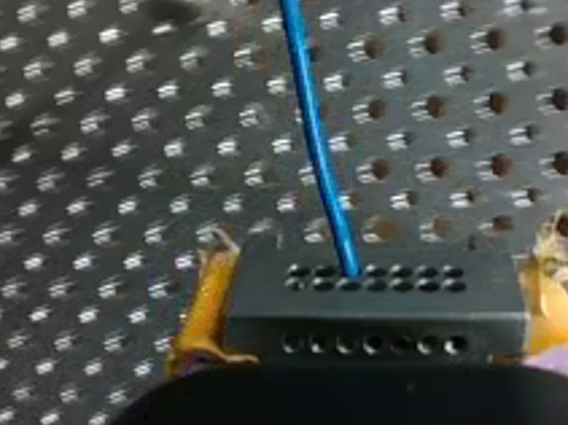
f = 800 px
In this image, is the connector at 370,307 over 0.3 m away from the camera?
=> No
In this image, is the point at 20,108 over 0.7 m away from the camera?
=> No
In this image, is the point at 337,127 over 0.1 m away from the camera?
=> Yes
